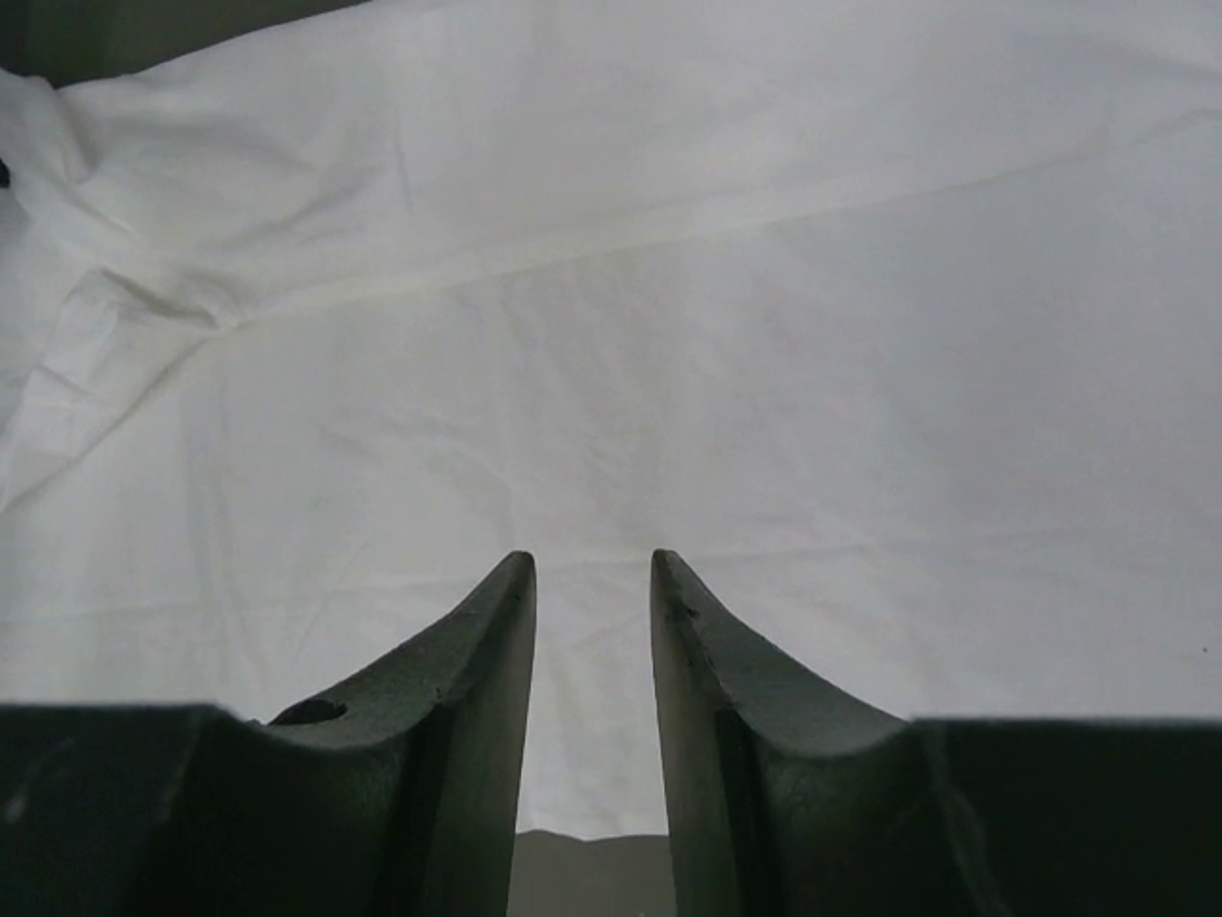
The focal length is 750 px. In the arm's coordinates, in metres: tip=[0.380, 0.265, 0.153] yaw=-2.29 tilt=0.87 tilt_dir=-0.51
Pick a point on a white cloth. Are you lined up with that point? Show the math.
White cloth: pixel (816, 297)
Where the gripper would land if it went straight down: (682, 510)
Gap right in the picture ~ 0.048 m
Gap up in the picture ~ 0.076 m
Picture right, in the arm's axes = (cos(yaw), sin(yaw)) = (cos(-2.29), sin(-2.29)) = (-0.659, -0.752)
Picture up, in the arm's axes = (-sin(yaw), cos(yaw)) = (0.752, -0.659)
Move = gap right * picture right + gap up * picture up = 0.048 * (-0.659, -0.752) + 0.076 * (0.752, -0.659) = (0.026, -0.086) m
New position = tip + move = (0.380, 0.265) + (0.026, -0.086) = (0.406, 0.179) m
Length of the move = sqrt(0.026**2 + (-0.086)**2) = 0.090 m
Lined up (within 0.02 m)? 0.090 >= 0.02, so no
